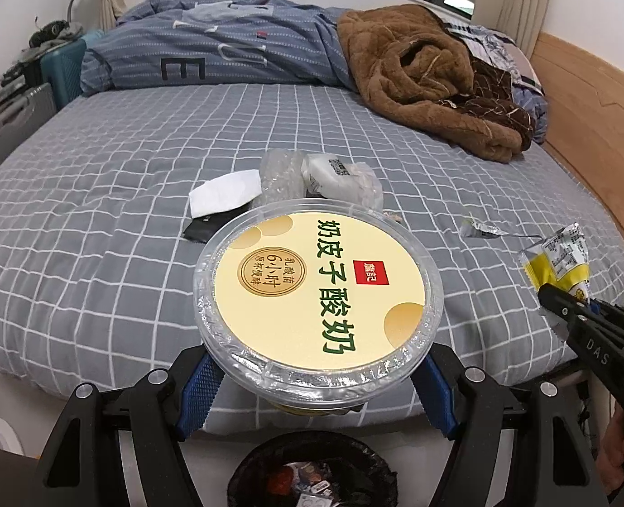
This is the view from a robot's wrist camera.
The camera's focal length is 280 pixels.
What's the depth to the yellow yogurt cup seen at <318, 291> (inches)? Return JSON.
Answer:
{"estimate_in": 3.4}
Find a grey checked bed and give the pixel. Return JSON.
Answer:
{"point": [91, 237]}
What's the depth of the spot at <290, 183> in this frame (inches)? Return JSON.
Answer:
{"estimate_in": 13.5}
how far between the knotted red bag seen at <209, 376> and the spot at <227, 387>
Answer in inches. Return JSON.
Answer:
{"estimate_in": null}
